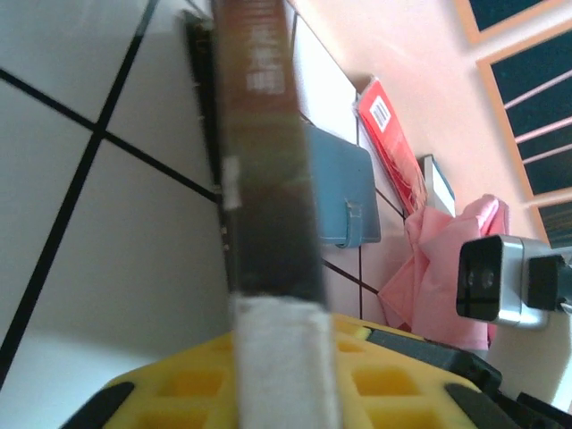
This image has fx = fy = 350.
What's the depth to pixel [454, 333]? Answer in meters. 0.236m.
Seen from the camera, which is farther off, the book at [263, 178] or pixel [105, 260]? Pixel [105, 260].
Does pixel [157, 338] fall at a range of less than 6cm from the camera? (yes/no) No.
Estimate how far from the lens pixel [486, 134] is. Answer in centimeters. 44.8cm.
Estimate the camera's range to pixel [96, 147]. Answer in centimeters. 12.5cm.
